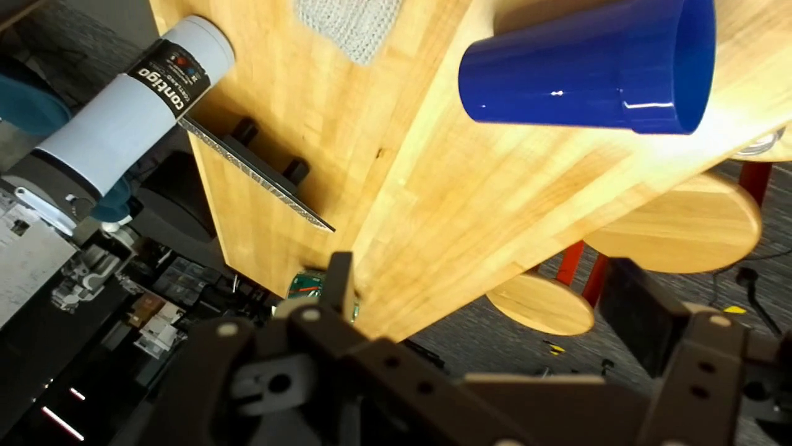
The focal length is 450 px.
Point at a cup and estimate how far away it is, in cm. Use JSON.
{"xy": [569, 74], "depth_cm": 27.6}
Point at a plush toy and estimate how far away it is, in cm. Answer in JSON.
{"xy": [355, 25], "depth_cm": 39.5}
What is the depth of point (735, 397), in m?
0.083
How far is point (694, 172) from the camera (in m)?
0.375
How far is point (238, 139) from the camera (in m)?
0.672
